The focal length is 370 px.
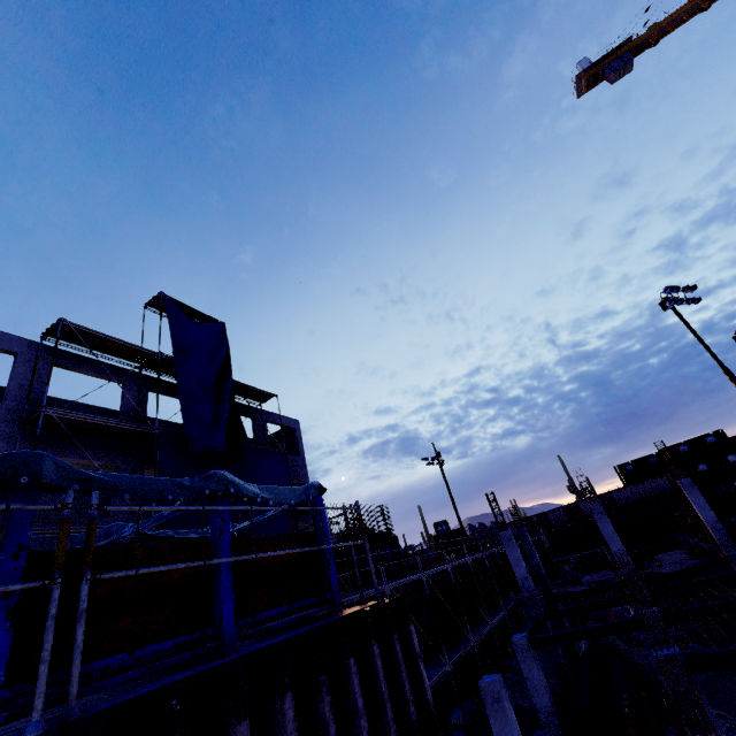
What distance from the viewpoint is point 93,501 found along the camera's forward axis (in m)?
2.94

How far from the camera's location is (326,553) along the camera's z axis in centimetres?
538

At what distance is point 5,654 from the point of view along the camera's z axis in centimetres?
239

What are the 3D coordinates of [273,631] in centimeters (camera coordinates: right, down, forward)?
(-141, 392, 546)

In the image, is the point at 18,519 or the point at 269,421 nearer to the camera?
the point at 18,519

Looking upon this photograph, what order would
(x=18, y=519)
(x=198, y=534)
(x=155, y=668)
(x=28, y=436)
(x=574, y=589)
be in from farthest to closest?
(x=574, y=589) > (x=28, y=436) > (x=198, y=534) > (x=155, y=668) > (x=18, y=519)

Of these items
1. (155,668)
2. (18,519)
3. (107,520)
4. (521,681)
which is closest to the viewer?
(18,519)

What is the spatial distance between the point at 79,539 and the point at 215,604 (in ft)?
7.72

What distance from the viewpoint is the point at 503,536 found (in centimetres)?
2122

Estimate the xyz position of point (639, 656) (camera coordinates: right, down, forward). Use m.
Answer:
(16.06, 17.01, 21.73)

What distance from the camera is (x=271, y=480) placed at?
65.8ft

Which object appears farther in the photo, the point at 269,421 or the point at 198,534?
the point at 269,421

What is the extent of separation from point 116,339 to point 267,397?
31.4ft

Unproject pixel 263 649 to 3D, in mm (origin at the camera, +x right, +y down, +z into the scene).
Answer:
(-987, 2665, 3488)

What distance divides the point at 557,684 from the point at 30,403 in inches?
1122

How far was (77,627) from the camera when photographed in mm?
2529

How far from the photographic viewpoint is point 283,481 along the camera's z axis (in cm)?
2080

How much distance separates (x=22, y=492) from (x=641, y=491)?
55531 millimetres

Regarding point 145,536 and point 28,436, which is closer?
point 145,536

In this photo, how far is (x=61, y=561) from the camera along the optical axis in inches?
102

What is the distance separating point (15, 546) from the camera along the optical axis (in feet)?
8.74

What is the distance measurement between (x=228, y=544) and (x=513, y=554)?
69.0 feet

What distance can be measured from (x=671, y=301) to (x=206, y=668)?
29.5 metres
